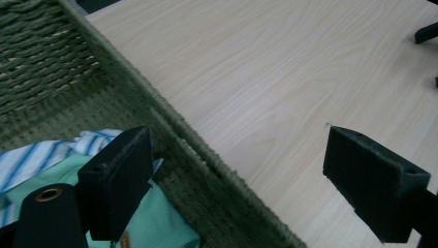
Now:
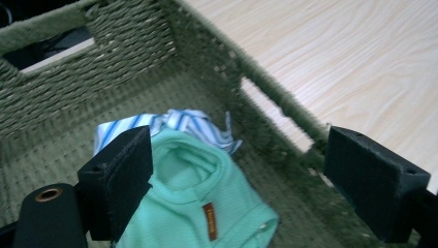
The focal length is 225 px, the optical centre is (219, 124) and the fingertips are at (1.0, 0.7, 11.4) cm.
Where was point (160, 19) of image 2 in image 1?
[72, 32]
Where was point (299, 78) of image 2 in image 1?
[230, 86]
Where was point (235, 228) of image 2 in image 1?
out of view
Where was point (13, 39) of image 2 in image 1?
out of view
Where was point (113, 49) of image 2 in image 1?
[16, 66]
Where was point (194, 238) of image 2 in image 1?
out of view
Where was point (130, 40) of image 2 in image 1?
[38, 56]
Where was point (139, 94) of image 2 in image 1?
[58, 114]
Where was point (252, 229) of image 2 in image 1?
out of view
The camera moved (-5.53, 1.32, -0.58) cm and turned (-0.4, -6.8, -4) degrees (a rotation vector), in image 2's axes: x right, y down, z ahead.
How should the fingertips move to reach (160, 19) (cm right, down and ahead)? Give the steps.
Same point in image 1: (72, 32)
Lens distortion: small
Corrected for the turn = (72, 32) rotated by (0.4, 6.8, 4) degrees = (113, 28)
Disparity in x = 113 − 160 = -47 px
Pixels from centre = 113 − 219 = -106 px
Depth = (focal length × move right − pixels from centre × move ahead) / disparity = (225 × (-5.53) − (-106) × (-0.58)) / (-47) = (-1244.25 − 61.48) / (-47) = -1305.73 / (-47) = 27.8 cm
Right of the camera = (x − centre x) × depth / focal length = (160 − 219) × 27.8 / 225 = -7.3 cm
Down from the camera = (y − centre y) × depth / focal length = (19 − 124) × 27.8 / 225 = -13.0 cm
Offset = (right, down, depth) − fingertips = (-7.3, -13.0, 27.8) − (1.0, 0.7, 11.4) = (-8.3, -13.7, 16.4) cm
Between the fingers? no
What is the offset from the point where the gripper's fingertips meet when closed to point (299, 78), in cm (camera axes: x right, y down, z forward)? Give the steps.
Same point in image 1: (230, 86)
Lens distortion: small
Corrected for the turn = (230, 86) rotated by (0.4, 6.8, 4) degrees = (260, 86)
Disparity in x = 260 − 299 = -39 px
Pixels from centre = 260 − 219 = 41 px
Depth = (focal length × move right − pixels from centre × move ahead) / disparity = (225 × (-5.53) − 41 × (-0.58)) / (-39) = (-1244.25 − (-23.78)) / (-39) = -1220.47 / (-39) = 31.3 cm
Right of the camera = (x − centre x) × depth / focal length = (299 − 219) × 31.3 / 225 = 11.1 cm
Down from the camera = (y − centre y) × depth / focal length = (78 − 124) × 31.3 / 225 = -6.4 cm
Offset = (right, down, depth) − fingertips = (11.1, -6.4, 31.3) − (1.0, 0.7, 11.4) = (10.1, -7.1, 19.9) cm
Between the fingers? no
